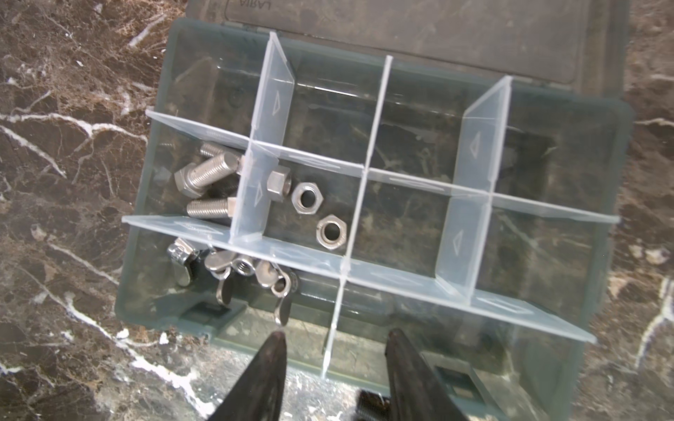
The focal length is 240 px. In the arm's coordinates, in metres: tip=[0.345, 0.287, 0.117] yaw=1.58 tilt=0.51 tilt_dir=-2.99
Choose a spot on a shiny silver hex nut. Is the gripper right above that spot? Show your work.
Shiny silver hex nut: pixel (279, 181)
Going straight down, the gripper lands at: (343, 304)
Error right in the image ≈ -0.049 m
Error up in the image ≈ 0.072 m
Image right, in the arm's axes = (cos(yaw), sin(yaw)) = (cos(1.58), sin(1.58)) = (-0.009, 1.000)
Image up, in the arm's axes = (-sin(yaw), cos(yaw)) = (-1.000, -0.009)
Move = error right · image right + error up · image up = -0.049 · (-0.009, 1.000) + 0.072 · (-1.000, -0.009) = (-0.072, -0.050) m
New position = tip + move = (0.345, 0.287) + (-0.072, -0.050) = (0.273, 0.237) m
Distance to move = √((-0.072)² + (-0.050)²) = 0.088 m
Lined up (within 0.02 m)? 0.088 ≥ 0.02, so no
